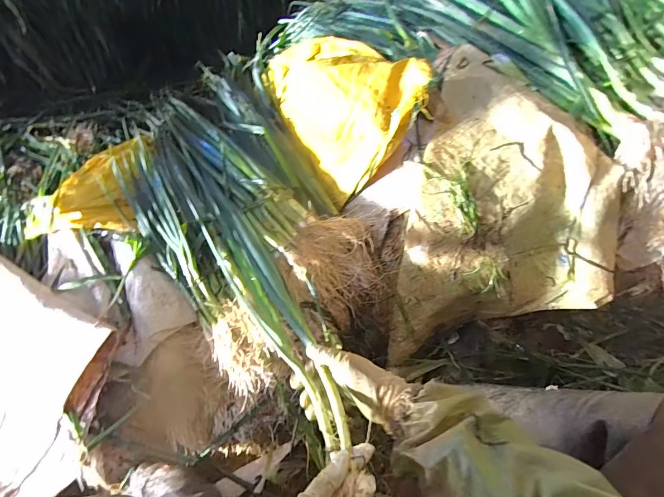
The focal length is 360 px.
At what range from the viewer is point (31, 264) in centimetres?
71.3

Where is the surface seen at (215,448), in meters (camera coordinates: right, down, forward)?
(-0.195, 0.335, 0.598)

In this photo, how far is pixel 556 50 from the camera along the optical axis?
54.4cm

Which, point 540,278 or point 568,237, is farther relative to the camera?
point 540,278

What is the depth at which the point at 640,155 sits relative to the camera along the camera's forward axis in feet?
1.591

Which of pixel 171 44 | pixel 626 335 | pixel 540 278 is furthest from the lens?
pixel 171 44

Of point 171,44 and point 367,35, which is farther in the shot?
point 171,44

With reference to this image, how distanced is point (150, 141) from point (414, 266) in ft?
2.071

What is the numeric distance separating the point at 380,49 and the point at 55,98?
0.864m

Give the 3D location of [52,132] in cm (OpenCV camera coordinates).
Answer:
(-71.1, -29.6, 91.0)

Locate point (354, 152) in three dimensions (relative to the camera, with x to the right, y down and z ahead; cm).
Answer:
(3.9, -16.8, 62.9)

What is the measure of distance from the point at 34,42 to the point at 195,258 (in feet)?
2.468

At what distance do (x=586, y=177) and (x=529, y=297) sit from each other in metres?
0.218

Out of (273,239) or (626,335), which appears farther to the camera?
(626,335)

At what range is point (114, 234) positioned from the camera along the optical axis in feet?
2.223

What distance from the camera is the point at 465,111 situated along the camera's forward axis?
0.584 m

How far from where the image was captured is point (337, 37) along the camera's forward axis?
28.72 inches

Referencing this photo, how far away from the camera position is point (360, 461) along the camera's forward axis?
0.338 m

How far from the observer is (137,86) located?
1.024 meters

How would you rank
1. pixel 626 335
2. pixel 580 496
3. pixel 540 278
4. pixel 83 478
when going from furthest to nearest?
pixel 626 335
pixel 540 278
pixel 83 478
pixel 580 496

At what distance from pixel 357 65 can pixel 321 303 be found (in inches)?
14.90

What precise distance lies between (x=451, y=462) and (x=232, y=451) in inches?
17.85

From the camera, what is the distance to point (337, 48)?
707 millimetres
